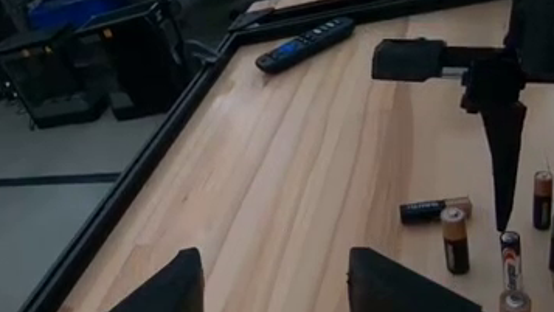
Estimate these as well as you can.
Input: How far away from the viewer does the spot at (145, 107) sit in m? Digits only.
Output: 2.67
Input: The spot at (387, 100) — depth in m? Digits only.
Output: 0.53
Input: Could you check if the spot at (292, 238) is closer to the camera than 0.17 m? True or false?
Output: false
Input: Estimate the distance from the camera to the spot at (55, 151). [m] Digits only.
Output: 2.68
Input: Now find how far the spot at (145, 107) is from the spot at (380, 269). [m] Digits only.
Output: 2.69
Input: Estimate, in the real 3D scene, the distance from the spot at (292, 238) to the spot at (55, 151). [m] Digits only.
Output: 2.59
